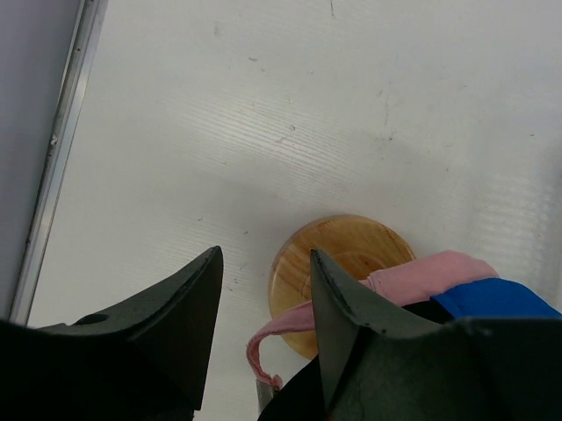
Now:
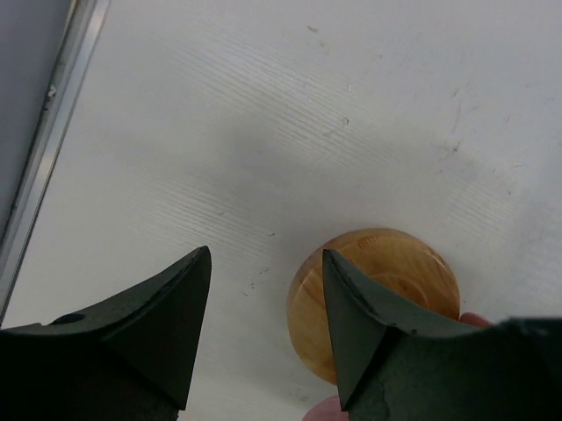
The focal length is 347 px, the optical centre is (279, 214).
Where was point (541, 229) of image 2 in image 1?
[483, 197]
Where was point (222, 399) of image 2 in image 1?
[224, 393]
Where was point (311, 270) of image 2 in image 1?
[281, 257]
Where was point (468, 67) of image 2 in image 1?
[386, 71]
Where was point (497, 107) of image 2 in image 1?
[418, 99]
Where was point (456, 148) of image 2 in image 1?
[391, 138]
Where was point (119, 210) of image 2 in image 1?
[114, 227]
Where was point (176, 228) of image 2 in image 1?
[163, 237]
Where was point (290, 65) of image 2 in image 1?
[239, 90]
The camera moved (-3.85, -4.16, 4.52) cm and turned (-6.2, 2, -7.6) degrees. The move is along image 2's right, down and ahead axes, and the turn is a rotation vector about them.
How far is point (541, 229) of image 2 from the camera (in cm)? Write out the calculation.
Same point in image 1: (483, 197)
Lens distortion: small
With the camera's turn undone = (483, 197) rotated by (6.2, -2, 7.6) degrees = (471, 186)
Shift in x = 471 - 541 = -70 px
Pixels from centre = 471 - 279 = 192 px
Depth = (focal length · move right - pixels from centre · move ahead) / shift = (347 · (-3.85) - 192 · 4.52) / (-70) = (-1335.95 - 867.84) / (-70) = -2203.79 / (-70) = 31.5 cm
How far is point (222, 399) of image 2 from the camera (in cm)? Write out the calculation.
Same point in image 1: (224, 393)
Lens distortion: small
With the camera's turn undone = (224, 393) rotated by (6.2, -2, 7.6) degrees = (194, 340)
Shift in y = 340 - 399 = -59 px
Pixels from centre = 340 - 214 = 126 px
Depth = (focal length · move down - pixels from centre · move ahead) / shift = (347 · (-4.16) - 126 · 4.52) / (-59) = (-1443.52 - 569.52) / (-59) = -2013.04 / (-59) = 34.1 cm
